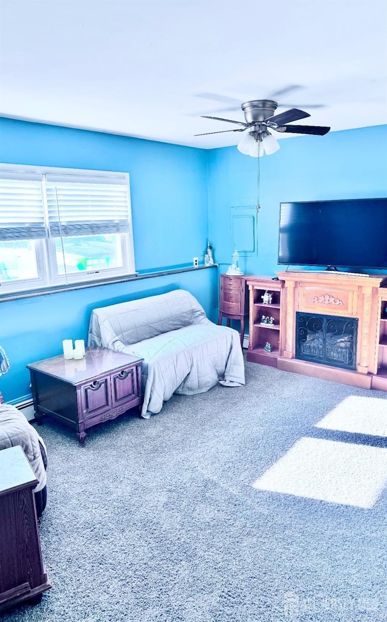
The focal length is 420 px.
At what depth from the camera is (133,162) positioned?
14.2ft

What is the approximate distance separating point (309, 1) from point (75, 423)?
2785 mm

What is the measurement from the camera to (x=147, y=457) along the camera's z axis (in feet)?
9.54

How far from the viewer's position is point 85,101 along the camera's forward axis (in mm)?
2873

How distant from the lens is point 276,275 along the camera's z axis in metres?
4.86

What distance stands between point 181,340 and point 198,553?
1987 mm

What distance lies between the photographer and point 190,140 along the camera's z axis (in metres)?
4.55

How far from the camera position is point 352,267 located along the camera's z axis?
4141mm

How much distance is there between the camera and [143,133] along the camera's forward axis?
4090mm

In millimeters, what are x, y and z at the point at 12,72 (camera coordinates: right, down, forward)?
(-965, -1272, 2262)

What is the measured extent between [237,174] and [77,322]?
262 centimetres

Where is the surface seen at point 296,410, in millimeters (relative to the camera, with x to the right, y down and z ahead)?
(864, 836, 3557)

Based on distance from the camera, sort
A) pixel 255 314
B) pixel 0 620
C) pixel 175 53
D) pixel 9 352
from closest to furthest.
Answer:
pixel 0 620, pixel 175 53, pixel 9 352, pixel 255 314

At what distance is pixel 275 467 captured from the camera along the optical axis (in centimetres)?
276

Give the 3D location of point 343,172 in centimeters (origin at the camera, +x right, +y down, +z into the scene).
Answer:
(151, -139, 426)

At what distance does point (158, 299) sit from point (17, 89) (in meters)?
2.25

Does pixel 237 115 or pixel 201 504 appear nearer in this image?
pixel 201 504

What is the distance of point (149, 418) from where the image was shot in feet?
11.4

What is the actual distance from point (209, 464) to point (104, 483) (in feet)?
2.24

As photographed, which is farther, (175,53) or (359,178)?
(359,178)

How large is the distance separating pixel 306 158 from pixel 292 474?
3.23 metres

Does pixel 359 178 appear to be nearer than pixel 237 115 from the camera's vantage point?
No

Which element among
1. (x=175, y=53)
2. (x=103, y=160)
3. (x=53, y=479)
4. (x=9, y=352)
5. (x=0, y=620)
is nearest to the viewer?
(x=0, y=620)
